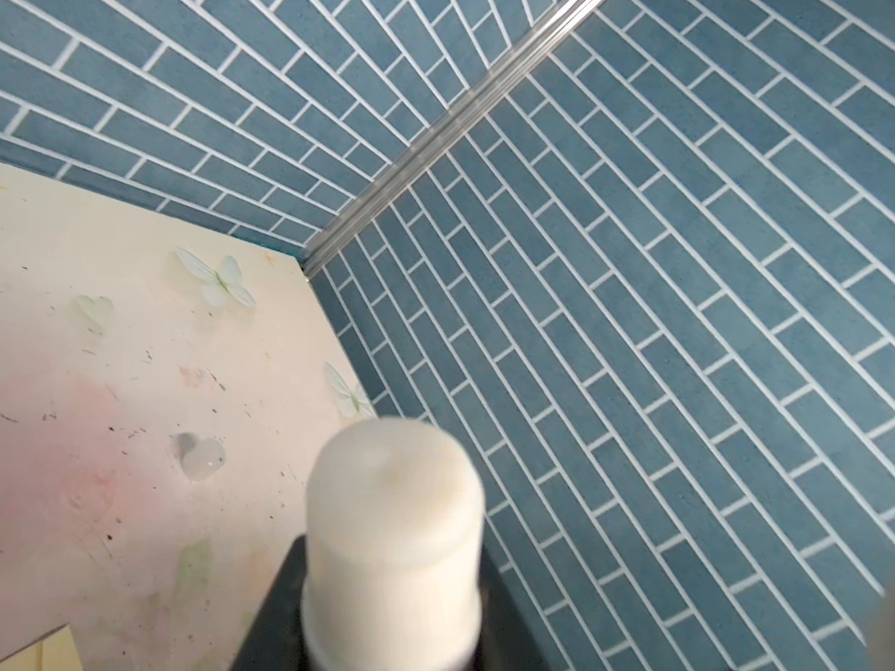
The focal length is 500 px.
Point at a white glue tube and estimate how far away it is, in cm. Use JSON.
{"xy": [395, 486], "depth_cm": 6.3}
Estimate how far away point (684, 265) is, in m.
0.62
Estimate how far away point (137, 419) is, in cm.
40.7
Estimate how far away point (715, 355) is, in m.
0.59
